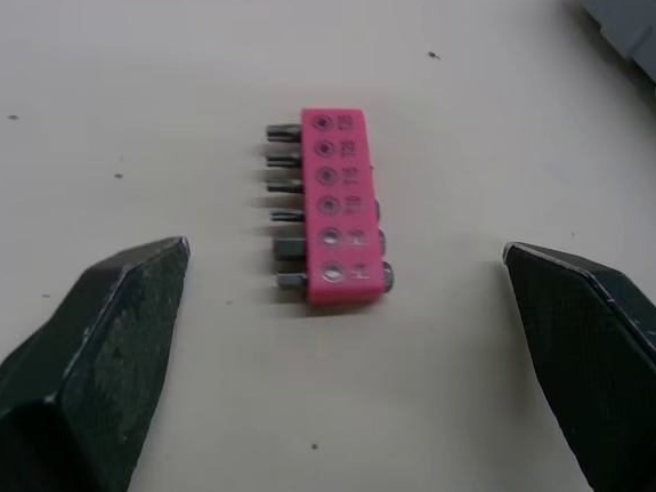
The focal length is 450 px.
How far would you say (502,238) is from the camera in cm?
10.7

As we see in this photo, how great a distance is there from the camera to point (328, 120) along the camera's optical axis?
11.0cm

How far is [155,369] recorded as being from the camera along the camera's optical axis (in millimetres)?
83

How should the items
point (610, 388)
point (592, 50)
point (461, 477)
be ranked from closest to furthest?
point (610, 388) < point (461, 477) < point (592, 50)

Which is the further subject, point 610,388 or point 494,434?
point 494,434

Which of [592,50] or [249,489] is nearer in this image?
[249,489]

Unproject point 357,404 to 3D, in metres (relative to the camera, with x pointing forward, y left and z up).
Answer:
(0.091, -0.006, -0.032)

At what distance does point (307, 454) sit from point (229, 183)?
0.064 metres

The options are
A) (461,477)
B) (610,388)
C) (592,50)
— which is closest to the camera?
(610,388)

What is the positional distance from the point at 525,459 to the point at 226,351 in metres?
0.063

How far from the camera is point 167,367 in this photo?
91 mm

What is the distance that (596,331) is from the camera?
0.067 metres

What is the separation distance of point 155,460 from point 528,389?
0.245 feet

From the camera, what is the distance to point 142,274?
2.98 inches

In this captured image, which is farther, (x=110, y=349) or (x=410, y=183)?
(x=410, y=183)

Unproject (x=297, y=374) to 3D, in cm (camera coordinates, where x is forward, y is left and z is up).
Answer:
(9.3, 0.6, -2.7)

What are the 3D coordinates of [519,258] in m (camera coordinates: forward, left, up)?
(0.098, -0.042, -0.003)

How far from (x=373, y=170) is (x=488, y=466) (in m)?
0.069

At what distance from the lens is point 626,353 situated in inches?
2.41

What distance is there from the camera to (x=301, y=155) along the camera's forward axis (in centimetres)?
10.8

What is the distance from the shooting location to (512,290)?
0.102 m

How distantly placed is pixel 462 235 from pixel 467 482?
2.06 inches

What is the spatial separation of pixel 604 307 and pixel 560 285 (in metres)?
0.012
